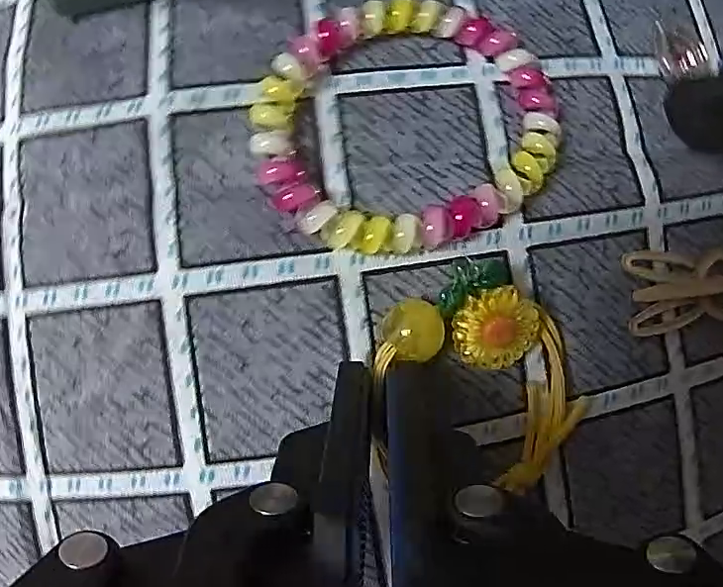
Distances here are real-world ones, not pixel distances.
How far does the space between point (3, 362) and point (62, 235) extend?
3.5 centimetres

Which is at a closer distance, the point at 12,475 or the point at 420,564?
the point at 420,564

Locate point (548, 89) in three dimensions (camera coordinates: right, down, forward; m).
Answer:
(0.049, -0.053, 0.148)

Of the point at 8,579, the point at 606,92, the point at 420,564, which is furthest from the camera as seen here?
the point at 606,92

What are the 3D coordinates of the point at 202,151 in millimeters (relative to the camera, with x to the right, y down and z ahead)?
(-38, -33, 139)

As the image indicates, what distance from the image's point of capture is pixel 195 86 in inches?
5.53

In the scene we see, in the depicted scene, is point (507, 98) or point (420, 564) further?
point (507, 98)

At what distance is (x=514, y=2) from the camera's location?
0.499ft

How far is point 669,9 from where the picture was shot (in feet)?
0.520

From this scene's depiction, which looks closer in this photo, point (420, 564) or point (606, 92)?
point (420, 564)

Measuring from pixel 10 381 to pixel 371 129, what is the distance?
0.108 m

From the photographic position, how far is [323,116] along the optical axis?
142 mm

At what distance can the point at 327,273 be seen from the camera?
139 mm

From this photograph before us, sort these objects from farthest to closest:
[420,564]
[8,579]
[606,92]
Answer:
[606,92], [8,579], [420,564]

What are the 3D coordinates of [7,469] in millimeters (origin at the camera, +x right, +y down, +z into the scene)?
(-85, 45, 127)

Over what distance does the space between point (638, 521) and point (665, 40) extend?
13.8 centimetres

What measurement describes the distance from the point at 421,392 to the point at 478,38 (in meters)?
0.095

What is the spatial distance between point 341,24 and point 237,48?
2.7 cm

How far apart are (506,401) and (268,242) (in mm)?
67

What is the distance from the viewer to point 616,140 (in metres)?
0.150

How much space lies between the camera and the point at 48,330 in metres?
0.131

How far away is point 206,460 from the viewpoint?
0.433 ft

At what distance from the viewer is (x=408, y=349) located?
13.4cm
